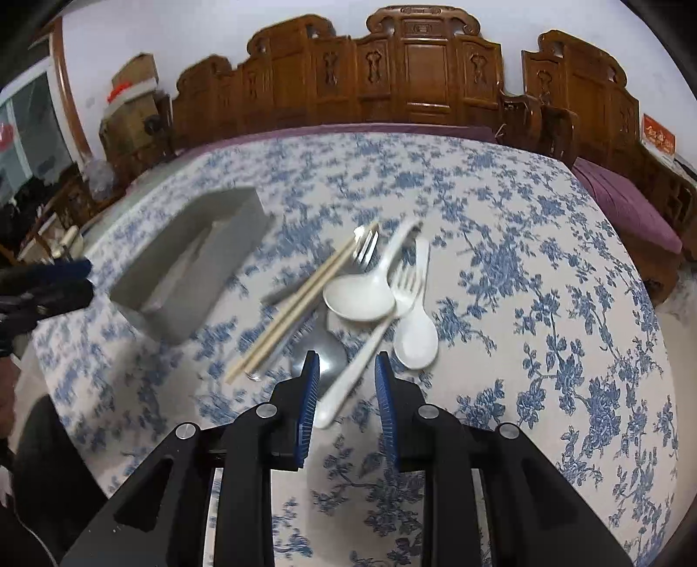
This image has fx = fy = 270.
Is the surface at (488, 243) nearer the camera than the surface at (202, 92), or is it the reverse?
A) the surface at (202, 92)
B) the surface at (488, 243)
B
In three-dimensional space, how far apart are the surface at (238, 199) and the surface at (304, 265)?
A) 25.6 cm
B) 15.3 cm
B
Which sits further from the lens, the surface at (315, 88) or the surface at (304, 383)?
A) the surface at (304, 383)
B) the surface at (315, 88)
B
